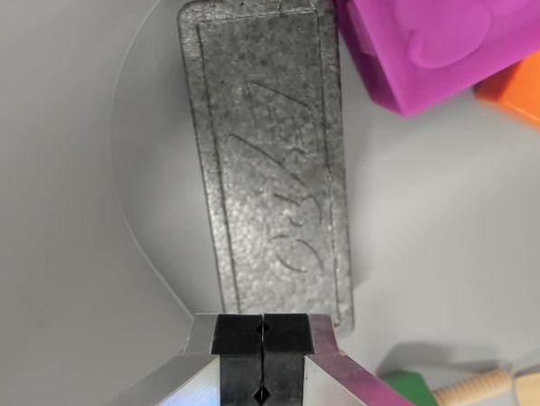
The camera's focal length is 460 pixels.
[request] Find the distance between the surface at (137, 186) and the camera. Round it.
[reply] approx. 7 inches
[request] how much further is the surface at (78, 278) than the surface at (274, 380) from the cam
Round it.
[reply] approx. 3 inches
[request] Judging by depth only, is the surface at (414, 399) nearer to the viewer than the surface at (207, 88)?
[reply] no
[request] Give the depth of the surface at (110, 154) relative to the camera. Round it.
[reply] approx. 7 inches
[request] what is distance of the surface at (112, 211) to the camera
Round it.
[reply] approx. 7 inches
[request] I'm wondering how far the surface at (414, 399) is from the surface at (207, 88). Round it.
[reply] approx. 6 inches
[request] Calculate the distance from the surface at (110, 154) to the surface at (274, 380). Round it.
[reply] approx. 4 inches
